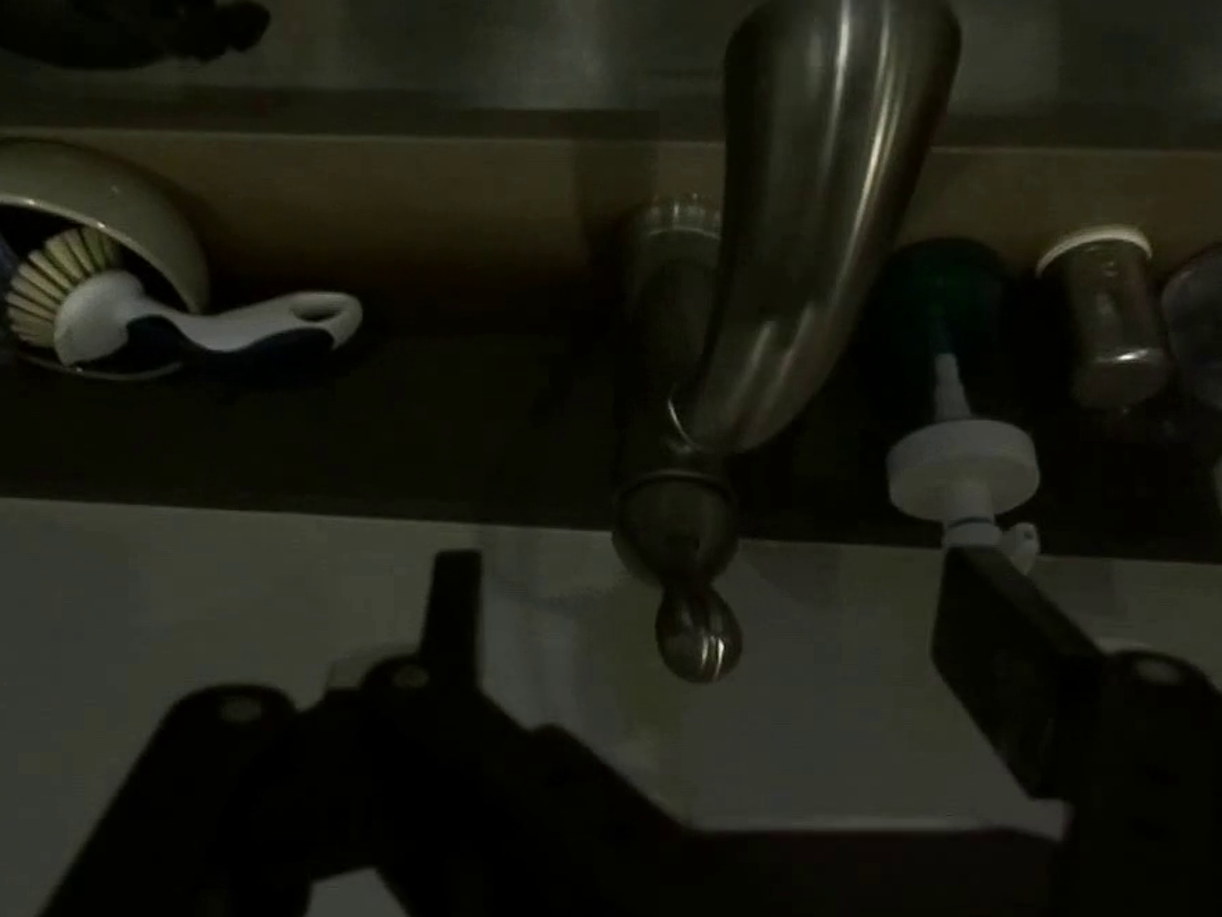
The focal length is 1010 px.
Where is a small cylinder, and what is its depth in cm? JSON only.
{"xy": [1120, 332], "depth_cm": 41.5}
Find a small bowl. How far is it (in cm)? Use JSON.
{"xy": [105, 197], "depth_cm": 44.0}
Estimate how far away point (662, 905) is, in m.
0.075
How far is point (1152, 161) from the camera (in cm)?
40.5
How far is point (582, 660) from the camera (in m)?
0.483
